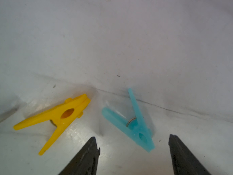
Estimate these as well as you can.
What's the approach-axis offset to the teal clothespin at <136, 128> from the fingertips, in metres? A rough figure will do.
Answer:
0.01
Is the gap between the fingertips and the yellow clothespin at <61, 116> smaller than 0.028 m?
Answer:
No
